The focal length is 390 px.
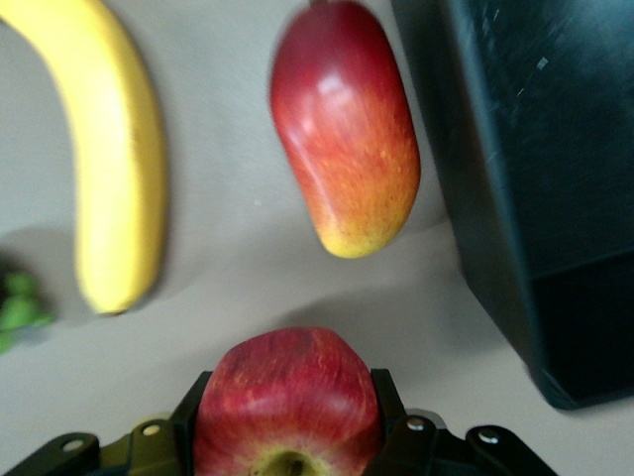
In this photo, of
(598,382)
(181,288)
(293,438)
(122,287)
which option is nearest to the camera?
(293,438)

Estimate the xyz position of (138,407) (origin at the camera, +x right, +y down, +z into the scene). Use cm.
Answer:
(-12.1, 11.0, 25.3)

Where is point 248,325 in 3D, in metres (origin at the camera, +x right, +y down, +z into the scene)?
(-0.045, 0.052, 0.239)

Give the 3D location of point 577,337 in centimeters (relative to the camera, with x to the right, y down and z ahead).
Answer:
(12.2, 4.5, 18.1)

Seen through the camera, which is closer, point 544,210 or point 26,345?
point 544,210

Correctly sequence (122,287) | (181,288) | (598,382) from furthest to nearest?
(181,288), (122,287), (598,382)

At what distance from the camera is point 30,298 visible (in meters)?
0.227

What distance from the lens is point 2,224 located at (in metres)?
0.231

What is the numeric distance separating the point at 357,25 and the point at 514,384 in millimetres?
227

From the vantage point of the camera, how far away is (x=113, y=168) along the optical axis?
0.187m

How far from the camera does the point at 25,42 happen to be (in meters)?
0.210

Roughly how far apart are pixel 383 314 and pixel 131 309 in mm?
158

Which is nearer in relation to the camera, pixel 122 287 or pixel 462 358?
pixel 122 287

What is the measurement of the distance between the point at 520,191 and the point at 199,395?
0.638 ft

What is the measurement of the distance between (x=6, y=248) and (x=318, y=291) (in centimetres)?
19.3

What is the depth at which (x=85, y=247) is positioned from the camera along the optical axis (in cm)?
19.7

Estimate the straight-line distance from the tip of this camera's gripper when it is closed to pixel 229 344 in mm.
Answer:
91

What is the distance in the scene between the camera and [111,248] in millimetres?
197

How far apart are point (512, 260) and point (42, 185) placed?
253 mm

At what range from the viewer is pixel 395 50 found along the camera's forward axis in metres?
0.206

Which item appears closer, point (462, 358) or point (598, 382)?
point (598, 382)

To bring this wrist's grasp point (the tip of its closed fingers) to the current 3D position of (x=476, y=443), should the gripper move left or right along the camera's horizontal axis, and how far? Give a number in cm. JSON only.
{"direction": "right", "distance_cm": 5.2}

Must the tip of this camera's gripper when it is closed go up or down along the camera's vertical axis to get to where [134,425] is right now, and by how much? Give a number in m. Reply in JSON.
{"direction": "down", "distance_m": 0.061}

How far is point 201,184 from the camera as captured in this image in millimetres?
223

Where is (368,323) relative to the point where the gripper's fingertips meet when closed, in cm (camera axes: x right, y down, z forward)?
(4.0, -1.2, 7.3)

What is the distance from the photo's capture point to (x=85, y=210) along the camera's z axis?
0.631 feet
